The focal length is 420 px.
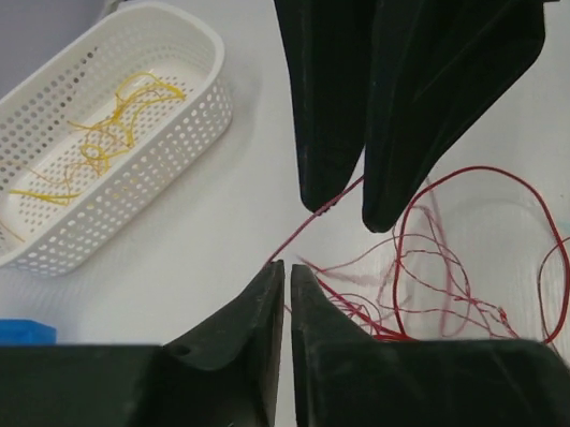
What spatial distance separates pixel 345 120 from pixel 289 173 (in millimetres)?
306

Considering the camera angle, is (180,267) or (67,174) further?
(67,174)

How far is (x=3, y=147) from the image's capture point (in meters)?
0.54

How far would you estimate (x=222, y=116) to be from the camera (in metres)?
0.48

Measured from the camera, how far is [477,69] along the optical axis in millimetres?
128

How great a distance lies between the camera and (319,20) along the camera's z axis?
12.5 centimetres

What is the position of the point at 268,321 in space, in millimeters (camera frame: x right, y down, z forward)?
(-4, 26, 100)

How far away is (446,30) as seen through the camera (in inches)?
4.45

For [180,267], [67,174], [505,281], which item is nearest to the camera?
[505,281]

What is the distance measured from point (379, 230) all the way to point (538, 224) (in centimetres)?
28.8

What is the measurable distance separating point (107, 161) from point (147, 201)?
11.0 cm

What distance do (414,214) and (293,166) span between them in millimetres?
140

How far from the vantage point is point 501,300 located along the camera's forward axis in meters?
0.32

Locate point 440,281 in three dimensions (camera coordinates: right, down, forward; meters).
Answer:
(0.131, 0.058, 0.346)

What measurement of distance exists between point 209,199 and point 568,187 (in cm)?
34.7

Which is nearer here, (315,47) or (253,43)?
(315,47)

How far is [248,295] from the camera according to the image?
109 mm

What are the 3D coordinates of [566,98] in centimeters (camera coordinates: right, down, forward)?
(27.2, -11.2, 39.4)

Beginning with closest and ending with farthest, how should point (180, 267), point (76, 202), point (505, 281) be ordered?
point (505, 281) < point (76, 202) < point (180, 267)

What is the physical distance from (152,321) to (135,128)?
26.6 centimetres

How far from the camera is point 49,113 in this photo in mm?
560

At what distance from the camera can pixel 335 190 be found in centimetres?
15.0
